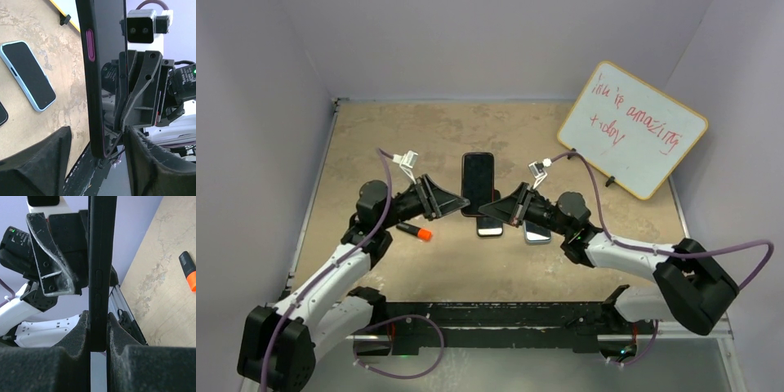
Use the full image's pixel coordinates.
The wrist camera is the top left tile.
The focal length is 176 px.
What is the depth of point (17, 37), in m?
0.385
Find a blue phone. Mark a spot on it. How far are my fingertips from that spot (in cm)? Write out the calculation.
Where the fingertips would meet: pixel (98, 129), depth ≈ 14.8 cm
Blue phone: pixel (28, 75), depth ≈ 36.9 cm
Forward = object depth - fingertip depth = 36.9 - 14.8 = 22.1 cm
Right of the fingertips ≈ -16.0 cm
Down from the fingertips ≈ -7.6 cm
Straight-line distance = √(forward² + right² + down²) = √(22.1² + (-16.0)² + (-7.6)²) = 28.3 cm
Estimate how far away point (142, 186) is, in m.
0.076
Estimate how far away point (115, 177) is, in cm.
59.7
